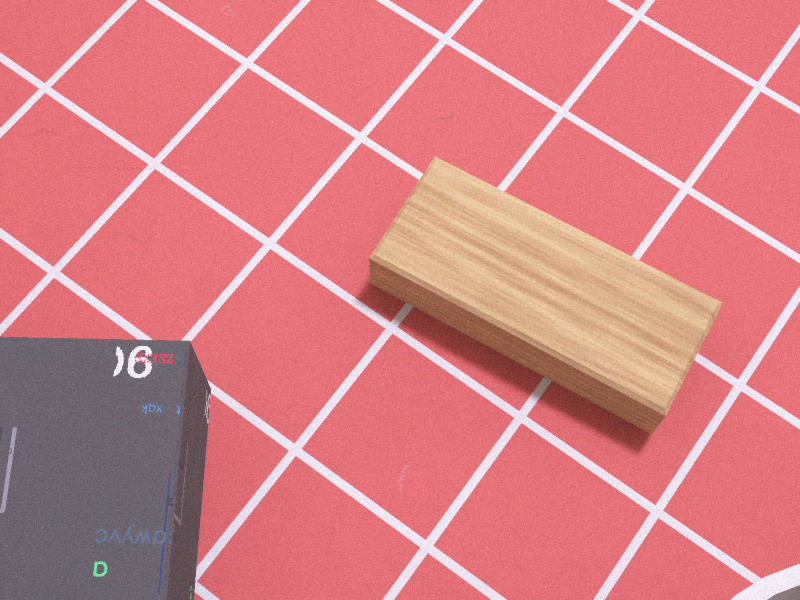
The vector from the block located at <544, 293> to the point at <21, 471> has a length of 13 cm.
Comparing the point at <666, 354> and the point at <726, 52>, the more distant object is the point at <726, 52>.
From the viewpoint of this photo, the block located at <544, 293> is 30 cm away.
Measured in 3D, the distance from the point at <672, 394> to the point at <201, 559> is 12 cm.
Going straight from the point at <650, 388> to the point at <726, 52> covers 12 cm.
